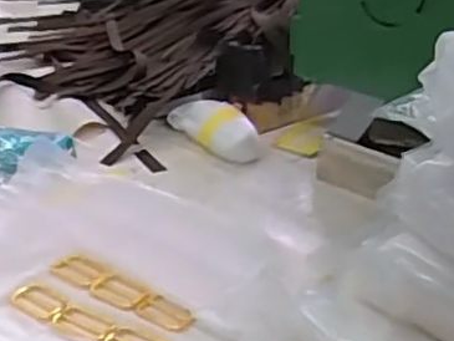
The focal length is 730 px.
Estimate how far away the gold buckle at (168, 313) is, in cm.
55.3
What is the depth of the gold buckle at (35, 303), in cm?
56.4
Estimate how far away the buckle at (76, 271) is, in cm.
60.0
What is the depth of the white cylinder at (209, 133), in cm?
79.6
